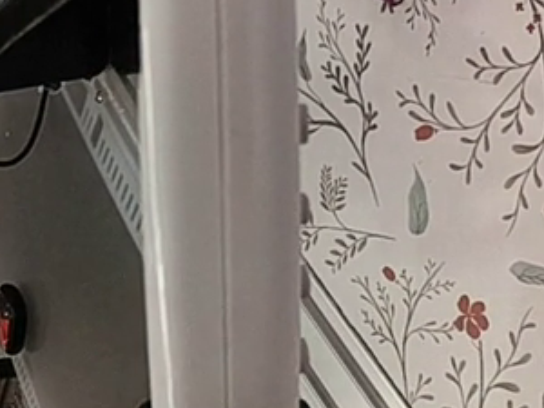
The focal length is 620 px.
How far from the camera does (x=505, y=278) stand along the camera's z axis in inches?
9.91

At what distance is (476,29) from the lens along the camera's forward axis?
9.97 inches

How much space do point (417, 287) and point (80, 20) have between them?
20.5 cm

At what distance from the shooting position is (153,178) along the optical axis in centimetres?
6.0

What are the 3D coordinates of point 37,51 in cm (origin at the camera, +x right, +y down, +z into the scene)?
(-5.3, -3.4, 13.0)

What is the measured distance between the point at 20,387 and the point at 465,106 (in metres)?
0.681

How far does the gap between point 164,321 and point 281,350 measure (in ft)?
0.041

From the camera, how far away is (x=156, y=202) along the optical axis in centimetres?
6.0

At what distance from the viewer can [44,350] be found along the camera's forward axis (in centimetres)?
65.4

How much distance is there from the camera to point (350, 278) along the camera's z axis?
1.041 feet

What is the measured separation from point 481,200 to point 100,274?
365 millimetres

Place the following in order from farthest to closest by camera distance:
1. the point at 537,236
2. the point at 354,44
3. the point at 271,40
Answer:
1. the point at 354,44
2. the point at 537,236
3. the point at 271,40

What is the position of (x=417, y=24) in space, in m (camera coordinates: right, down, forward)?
(0.069, -0.082, 0.277)

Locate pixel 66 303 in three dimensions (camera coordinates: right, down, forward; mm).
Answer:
(-203, 104, 593)

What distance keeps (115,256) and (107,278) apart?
0.028 meters

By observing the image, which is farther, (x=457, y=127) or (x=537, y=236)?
(x=457, y=127)

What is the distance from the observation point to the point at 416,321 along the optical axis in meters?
0.287

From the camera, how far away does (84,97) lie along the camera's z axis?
0.544 m

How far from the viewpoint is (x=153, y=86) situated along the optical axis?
0.058 metres

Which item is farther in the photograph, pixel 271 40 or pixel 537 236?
pixel 537 236

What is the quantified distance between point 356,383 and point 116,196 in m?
0.269

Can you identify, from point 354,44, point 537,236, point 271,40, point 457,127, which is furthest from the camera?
point 354,44

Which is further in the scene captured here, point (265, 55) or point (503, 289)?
point (503, 289)
